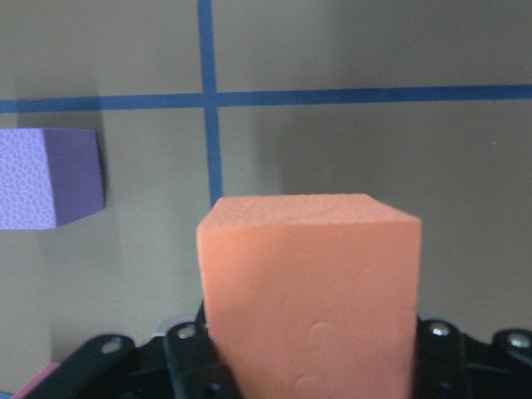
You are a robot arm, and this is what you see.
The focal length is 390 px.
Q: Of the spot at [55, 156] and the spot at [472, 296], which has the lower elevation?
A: the spot at [472, 296]
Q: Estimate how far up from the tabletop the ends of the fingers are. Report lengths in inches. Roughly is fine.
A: 5 inches
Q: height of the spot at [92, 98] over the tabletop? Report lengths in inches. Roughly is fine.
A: 0 inches
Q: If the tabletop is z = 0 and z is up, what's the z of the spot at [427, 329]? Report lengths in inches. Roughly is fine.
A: 7 inches
